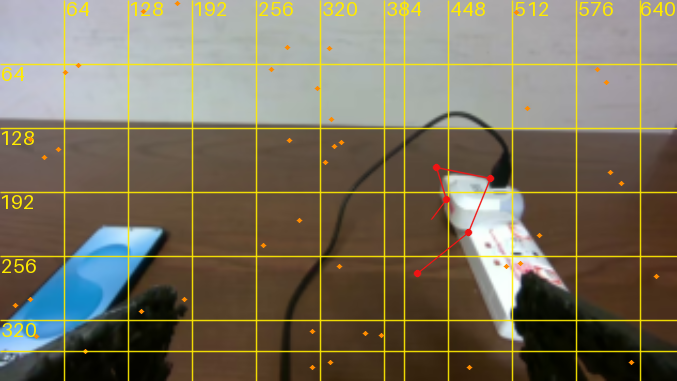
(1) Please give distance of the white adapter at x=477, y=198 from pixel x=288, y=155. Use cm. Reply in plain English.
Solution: Measured in 3D, the distance from the white adapter at x=477, y=198 to pixel x=288, y=155 is 28.5 centimeters.
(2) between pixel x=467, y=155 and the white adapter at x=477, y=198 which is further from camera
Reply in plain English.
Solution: Of pixel x=467, y=155 and the white adapter at x=477, y=198, the more distant from the viewpoint is pixel x=467, y=155.
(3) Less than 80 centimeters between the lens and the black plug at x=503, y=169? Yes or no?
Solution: yes
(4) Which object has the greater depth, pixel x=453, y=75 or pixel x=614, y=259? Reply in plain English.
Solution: Looking at pixel x=453, y=75 and pixel x=614, y=259, the one further back is pixel x=453, y=75.
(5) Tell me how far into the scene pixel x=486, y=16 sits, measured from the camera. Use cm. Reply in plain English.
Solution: Measured from the camera, pixel x=486, y=16 is 50.7 centimeters away.
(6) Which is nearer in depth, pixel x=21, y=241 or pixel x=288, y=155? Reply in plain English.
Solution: Weighing pixel x=21, y=241 against pixel x=288, y=155 for camera distance, the nearer is pixel x=21, y=241.
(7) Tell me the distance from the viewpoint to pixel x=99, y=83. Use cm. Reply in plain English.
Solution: Pixel x=99, y=83 lies at roughly 58.3 centimeters from the camera.
